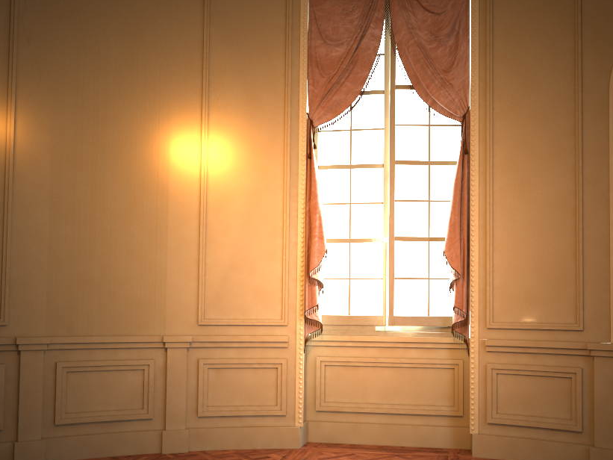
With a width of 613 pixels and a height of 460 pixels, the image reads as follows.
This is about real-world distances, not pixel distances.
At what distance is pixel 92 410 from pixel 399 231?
2704 mm

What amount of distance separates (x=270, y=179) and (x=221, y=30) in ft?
4.12

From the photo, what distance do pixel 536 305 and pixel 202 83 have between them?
10.2 ft

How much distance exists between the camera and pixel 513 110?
500cm

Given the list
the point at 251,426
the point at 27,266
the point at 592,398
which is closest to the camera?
the point at 592,398

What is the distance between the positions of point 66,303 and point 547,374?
11.5ft

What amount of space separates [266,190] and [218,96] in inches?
32.9

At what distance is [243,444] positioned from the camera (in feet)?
16.7

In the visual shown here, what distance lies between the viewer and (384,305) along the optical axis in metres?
5.37

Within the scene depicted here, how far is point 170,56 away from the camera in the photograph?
538 centimetres

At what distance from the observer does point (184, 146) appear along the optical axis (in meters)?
5.32

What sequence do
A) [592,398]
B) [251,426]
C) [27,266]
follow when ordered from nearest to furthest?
[592,398] < [27,266] < [251,426]

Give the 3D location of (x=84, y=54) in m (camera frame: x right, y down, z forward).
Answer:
(-1.64, -1.29, 5.14)

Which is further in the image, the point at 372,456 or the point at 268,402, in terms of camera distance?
the point at 268,402

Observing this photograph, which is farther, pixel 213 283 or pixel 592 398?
pixel 213 283

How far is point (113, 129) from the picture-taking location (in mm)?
5167

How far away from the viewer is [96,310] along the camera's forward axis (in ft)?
16.3

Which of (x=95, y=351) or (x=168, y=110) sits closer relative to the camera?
(x=95, y=351)

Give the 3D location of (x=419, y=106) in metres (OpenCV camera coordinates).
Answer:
(0.93, -1.01, 5.45)

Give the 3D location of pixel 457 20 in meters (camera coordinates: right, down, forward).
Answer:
(1.19, -1.64, 5.28)

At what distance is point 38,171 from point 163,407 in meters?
1.95

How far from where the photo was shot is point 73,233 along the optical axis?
496 cm

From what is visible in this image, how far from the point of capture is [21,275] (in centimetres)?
475
